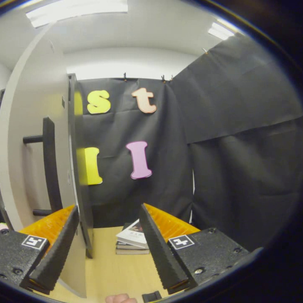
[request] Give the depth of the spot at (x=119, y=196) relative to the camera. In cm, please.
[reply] 89 cm
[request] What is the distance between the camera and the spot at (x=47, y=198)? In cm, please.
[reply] 15 cm
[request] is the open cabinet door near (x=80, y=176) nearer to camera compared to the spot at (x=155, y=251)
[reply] no
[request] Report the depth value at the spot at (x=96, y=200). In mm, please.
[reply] 836 mm
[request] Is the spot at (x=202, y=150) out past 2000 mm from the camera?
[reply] no
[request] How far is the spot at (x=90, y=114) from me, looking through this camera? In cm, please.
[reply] 90 cm
